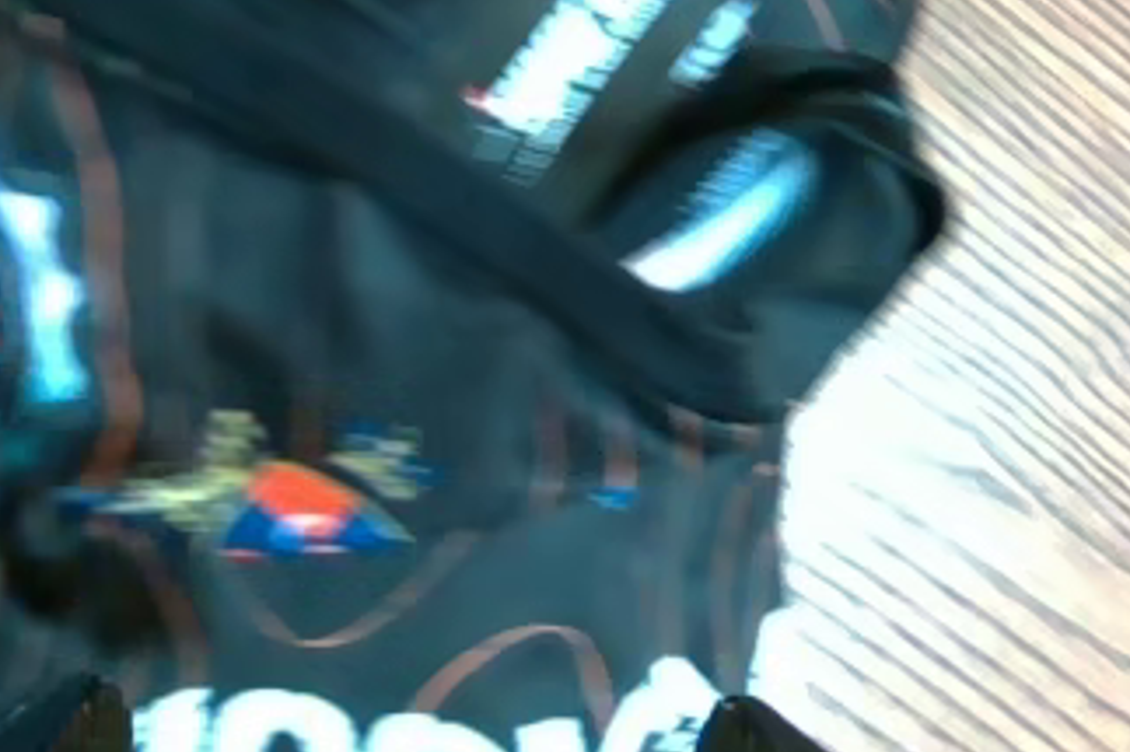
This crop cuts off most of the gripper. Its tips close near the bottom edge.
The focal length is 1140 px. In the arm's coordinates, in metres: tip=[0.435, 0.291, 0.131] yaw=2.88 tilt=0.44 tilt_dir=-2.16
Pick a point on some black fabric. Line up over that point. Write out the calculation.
Black fabric: pixel (264, 435)
Where the gripper would land: (344, 561)
Error right in the image ≈ -0.011 m
Error up in the image ≈ 0.018 m
Image right, in the arm's axes = (cos(yaw), sin(yaw)) = (cos(2.88), sin(2.88)) = (-0.966, 0.259)
Image up, in the arm's axes = (-sin(yaw), cos(yaw)) = (-0.259, -0.966)
Move = error right · image right + error up · image up = -0.011 · (-0.966, 0.259) + 0.018 · (-0.259, -0.966) = (0.006, -0.020) m
Target = tip + move = (0.435, 0.291) + (0.006, -0.020) = (0.441, 0.271) m
Distance to move = √(0.006² + (-0.020)²) = 0.021 m
Already lined up (within 0.02 m)? 0.021 ≥ 0.02, so no
